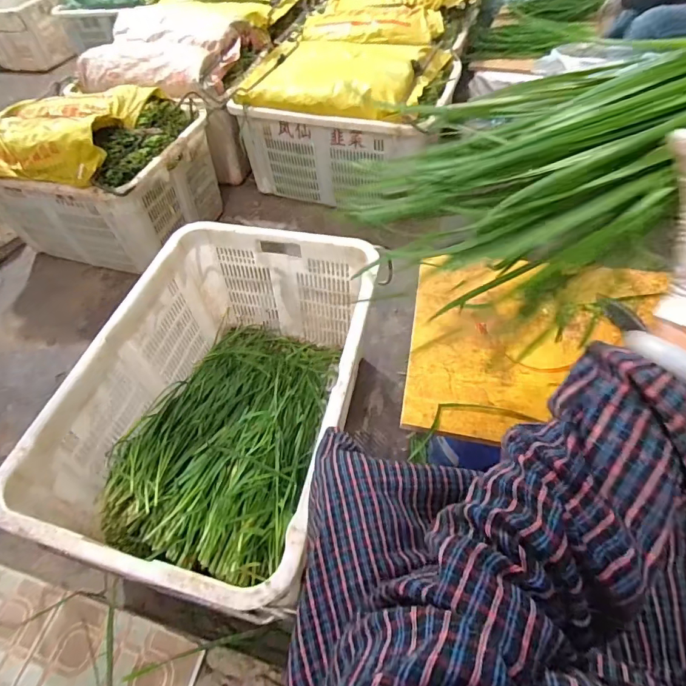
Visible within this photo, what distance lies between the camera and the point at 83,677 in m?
0.640

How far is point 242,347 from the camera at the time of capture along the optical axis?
1.210 meters

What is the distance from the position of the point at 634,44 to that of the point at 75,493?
1.884 m

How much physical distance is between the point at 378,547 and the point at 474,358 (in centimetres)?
32.7

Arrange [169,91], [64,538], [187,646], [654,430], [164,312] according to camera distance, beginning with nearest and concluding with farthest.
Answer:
[654,430] → [64,538] → [187,646] → [164,312] → [169,91]

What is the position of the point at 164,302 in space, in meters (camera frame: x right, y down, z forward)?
(-0.399, -0.094, 0.945)

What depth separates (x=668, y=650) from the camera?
465 millimetres

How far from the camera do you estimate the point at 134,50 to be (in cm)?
150.9

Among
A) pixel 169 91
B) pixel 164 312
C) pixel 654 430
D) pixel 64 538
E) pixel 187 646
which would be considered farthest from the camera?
pixel 169 91

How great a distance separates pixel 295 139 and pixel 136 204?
0.549 meters

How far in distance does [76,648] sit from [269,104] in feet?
4.424

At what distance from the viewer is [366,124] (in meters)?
1.264

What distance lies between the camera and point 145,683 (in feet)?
2.085

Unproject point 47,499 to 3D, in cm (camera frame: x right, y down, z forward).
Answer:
(-48.8, 25.3, 71.4)

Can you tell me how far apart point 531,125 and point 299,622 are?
1.637ft

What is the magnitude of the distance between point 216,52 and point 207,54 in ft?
0.163

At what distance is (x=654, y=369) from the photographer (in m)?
0.264

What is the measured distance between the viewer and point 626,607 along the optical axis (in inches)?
10.39

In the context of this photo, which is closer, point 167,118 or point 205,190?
point 167,118

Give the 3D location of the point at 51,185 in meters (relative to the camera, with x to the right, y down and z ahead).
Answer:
(-0.800, -0.435, 1.130)

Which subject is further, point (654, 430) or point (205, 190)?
point (205, 190)

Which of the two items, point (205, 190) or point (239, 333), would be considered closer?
point (239, 333)

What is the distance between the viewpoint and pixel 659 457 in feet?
0.865
